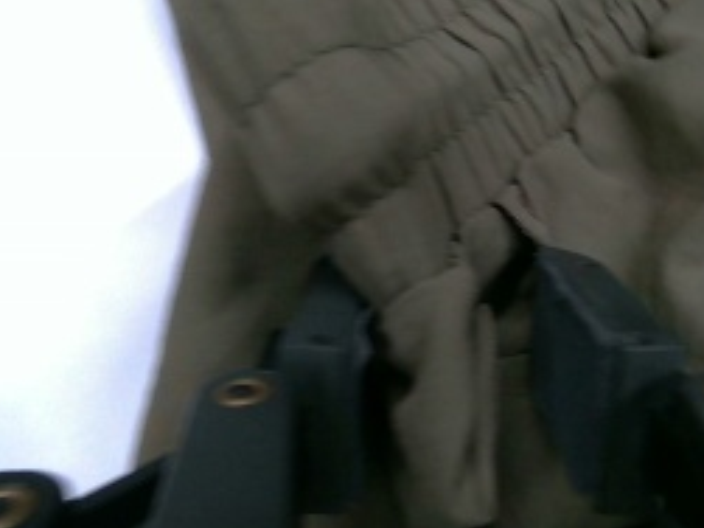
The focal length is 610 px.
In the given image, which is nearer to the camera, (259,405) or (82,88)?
(259,405)

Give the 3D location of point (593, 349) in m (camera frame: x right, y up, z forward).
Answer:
(0.032, -0.011, 0.077)

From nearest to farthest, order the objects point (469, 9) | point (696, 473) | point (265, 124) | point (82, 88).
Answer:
1. point (696, 473)
2. point (265, 124)
3. point (469, 9)
4. point (82, 88)

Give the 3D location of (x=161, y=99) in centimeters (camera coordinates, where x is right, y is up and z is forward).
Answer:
(-5.1, 4.4, 17.1)

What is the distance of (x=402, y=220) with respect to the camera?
107mm

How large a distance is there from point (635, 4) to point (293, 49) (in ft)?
0.362

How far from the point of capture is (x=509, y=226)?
4.85 inches

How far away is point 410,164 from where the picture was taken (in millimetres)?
110

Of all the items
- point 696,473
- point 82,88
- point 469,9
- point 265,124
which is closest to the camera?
point 696,473

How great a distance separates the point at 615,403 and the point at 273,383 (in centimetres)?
4.3

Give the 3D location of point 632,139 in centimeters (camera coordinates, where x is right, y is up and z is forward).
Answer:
(7.5, 3.3, 15.7)

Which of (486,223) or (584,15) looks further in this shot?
(584,15)

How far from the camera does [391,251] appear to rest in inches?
4.07

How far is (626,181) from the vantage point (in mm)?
150

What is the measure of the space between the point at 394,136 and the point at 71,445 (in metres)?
0.096

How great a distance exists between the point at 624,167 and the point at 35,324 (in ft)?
0.489

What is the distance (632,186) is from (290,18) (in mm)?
94

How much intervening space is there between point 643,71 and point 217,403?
0.147m

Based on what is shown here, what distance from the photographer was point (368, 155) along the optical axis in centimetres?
10.2

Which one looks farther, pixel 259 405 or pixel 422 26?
pixel 422 26

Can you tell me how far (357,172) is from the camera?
0.102 m

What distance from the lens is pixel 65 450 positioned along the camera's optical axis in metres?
0.136

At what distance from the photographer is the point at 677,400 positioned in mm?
69
